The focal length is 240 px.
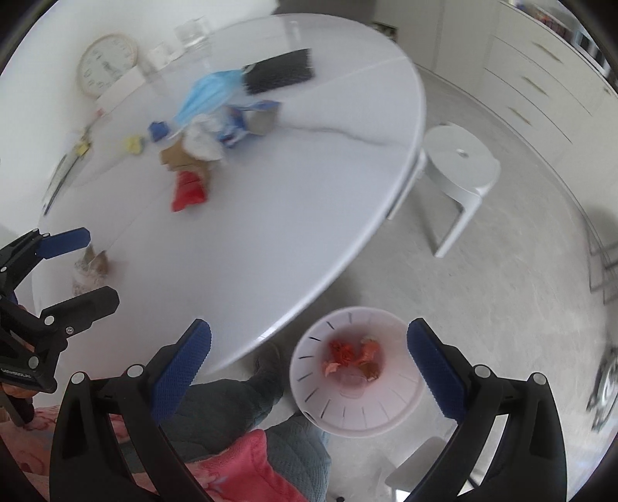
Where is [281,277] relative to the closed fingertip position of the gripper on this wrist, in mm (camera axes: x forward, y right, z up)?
(89, -25, 15)

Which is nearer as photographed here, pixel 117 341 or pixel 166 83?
pixel 117 341

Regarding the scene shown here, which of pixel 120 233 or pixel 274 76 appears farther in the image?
pixel 274 76

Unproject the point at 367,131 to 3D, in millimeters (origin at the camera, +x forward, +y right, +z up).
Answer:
(260, 74, 152)

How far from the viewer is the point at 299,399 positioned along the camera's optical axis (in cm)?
37.5

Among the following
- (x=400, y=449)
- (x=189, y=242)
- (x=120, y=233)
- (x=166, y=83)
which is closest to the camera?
(x=189, y=242)

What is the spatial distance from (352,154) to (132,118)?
1.903 feet

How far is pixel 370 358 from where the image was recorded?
0.580m

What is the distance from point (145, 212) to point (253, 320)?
228 millimetres

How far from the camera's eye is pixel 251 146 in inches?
11.00

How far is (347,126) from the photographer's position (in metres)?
0.267

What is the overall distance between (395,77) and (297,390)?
577mm

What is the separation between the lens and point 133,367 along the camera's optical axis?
0.202 feet

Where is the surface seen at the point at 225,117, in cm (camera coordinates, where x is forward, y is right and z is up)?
(31.4, -12.9, 21.5)

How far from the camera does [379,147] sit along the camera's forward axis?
0.817 ft

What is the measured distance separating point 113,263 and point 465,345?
1.127m

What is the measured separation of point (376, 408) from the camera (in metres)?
0.413

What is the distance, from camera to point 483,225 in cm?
92.3

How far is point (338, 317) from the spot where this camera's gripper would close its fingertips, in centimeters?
32.9

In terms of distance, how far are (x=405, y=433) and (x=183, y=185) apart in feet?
3.523

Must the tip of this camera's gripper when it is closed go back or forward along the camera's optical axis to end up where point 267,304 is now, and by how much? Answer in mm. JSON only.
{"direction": "forward", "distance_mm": 83}

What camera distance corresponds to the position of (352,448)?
0.716 meters

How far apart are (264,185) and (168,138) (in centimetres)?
24.5

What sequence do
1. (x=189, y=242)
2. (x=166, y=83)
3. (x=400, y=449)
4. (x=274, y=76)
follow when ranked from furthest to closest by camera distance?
(x=400, y=449)
(x=166, y=83)
(x=274, y=76)
(x=189, y=242)

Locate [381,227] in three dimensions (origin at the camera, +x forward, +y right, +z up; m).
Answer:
(1.000, 0.321, 0.119)

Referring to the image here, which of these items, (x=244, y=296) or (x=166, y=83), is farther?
(x=166, y=83)

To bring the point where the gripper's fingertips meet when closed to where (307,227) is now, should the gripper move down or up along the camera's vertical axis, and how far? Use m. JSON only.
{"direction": "up", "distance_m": 0.062}
